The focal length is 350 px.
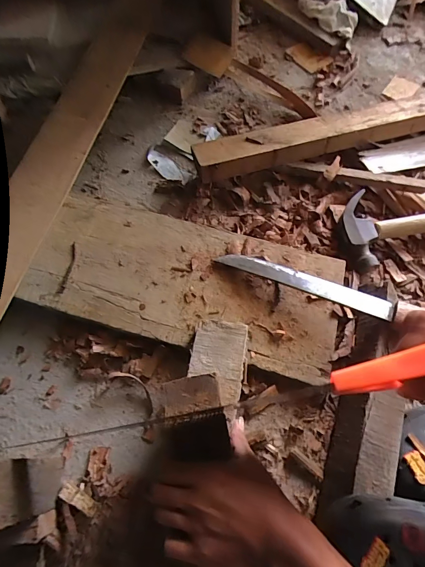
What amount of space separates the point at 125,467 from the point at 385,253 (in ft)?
1.58

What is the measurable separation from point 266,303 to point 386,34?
2.366ft

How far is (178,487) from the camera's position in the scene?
0.32m

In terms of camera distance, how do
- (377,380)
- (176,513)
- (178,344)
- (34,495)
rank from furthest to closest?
(178,344) → (34,495) → (176,513) → (377,380)

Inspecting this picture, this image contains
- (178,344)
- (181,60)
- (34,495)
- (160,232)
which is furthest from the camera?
(181,60)

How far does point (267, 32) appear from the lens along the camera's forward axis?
773mm

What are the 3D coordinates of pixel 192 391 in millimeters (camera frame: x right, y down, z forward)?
(-21, 115, 375)

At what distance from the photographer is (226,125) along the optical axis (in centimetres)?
68.3

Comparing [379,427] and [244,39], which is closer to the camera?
[379,427]

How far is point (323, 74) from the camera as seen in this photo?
734 mm

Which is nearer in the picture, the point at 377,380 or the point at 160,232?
the point at 377,380

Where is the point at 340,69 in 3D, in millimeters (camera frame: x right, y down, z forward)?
(271, -455, 753)

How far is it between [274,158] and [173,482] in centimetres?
50.0

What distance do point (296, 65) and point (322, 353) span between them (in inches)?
24.99

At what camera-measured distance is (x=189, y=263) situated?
518mm

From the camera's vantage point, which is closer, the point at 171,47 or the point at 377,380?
the point at 377,380

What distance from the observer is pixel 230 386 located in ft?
1.35

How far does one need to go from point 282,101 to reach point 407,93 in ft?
0.85

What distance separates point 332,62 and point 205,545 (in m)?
0.87

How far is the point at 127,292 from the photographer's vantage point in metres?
0.50

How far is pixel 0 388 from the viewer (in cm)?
48.6

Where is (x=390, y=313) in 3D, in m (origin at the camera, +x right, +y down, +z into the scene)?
(0.224, 0.037, 0.444)

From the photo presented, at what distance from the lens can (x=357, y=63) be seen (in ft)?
2.46
